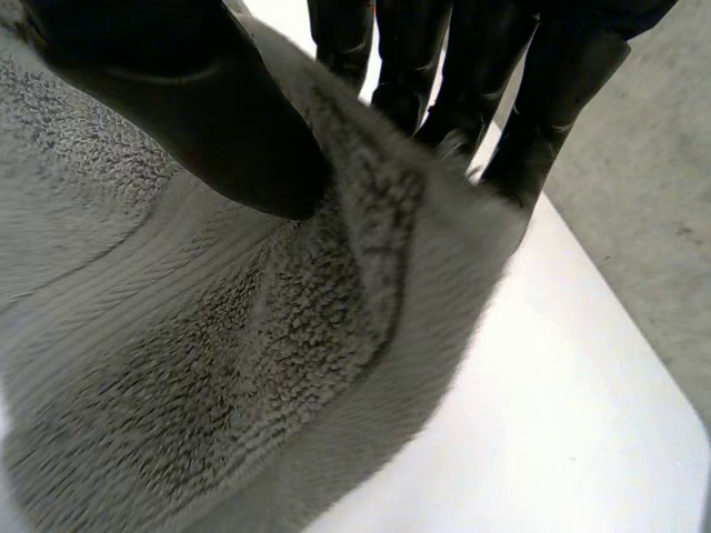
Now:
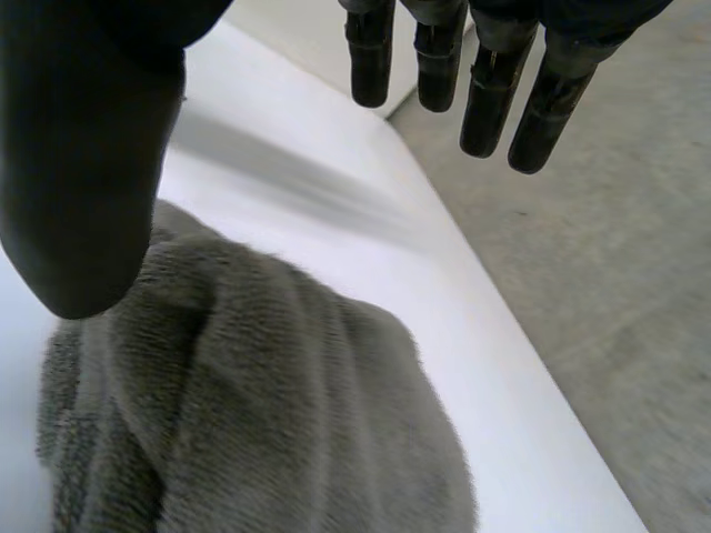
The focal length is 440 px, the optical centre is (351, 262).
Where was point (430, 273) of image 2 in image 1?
out of view
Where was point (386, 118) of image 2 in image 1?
out of view
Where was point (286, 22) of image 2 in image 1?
out of view
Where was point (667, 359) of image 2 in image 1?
out of view
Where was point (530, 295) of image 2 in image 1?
out of view
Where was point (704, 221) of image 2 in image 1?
out of view
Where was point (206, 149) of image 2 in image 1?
out of view
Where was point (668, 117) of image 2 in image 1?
out of view
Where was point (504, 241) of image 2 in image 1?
out of view
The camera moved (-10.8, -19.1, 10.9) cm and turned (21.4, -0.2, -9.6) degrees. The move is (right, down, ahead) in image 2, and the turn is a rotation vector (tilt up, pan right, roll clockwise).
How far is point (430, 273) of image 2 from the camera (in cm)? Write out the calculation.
In image 1: out of view, so can't triangulate
Depth ≈ 53.8 cm
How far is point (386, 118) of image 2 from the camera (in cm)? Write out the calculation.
In image 1: out of view, so can't triangulate
Depth ≈ 90.4 cm
